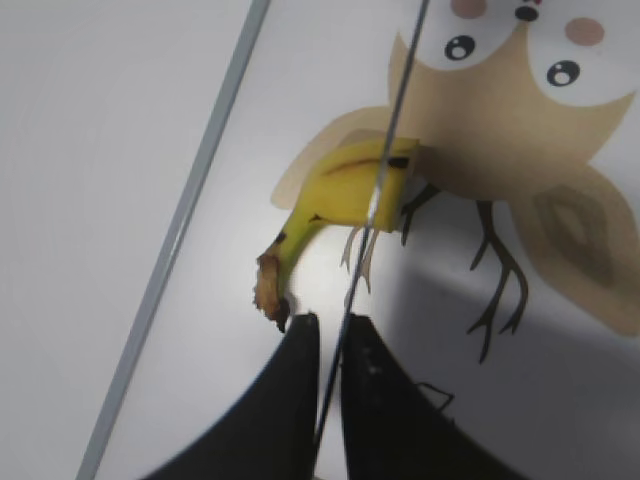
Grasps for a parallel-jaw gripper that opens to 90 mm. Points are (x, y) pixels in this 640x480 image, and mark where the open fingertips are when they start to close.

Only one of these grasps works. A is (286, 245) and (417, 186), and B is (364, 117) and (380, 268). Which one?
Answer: B

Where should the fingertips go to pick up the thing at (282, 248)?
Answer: [[259, 212], [442, 193]]

